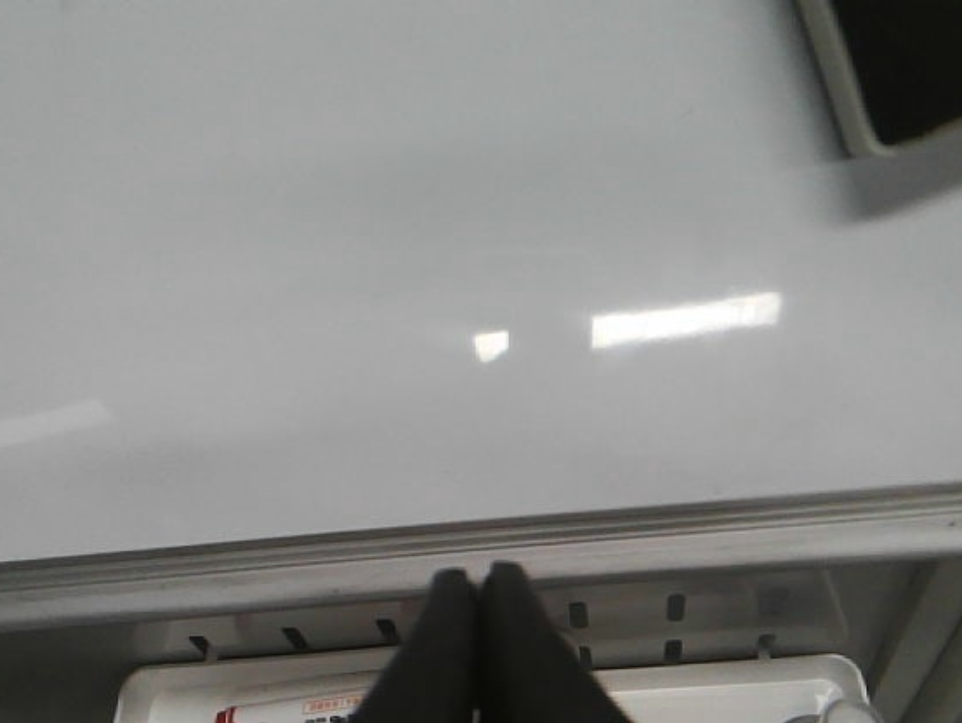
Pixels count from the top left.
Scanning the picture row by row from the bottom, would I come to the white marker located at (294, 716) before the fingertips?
Yes
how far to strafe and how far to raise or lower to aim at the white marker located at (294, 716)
Left by 80 millimetres and down by 182 millimetres
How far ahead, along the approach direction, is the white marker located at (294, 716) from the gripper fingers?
Approximately 194 millimetres
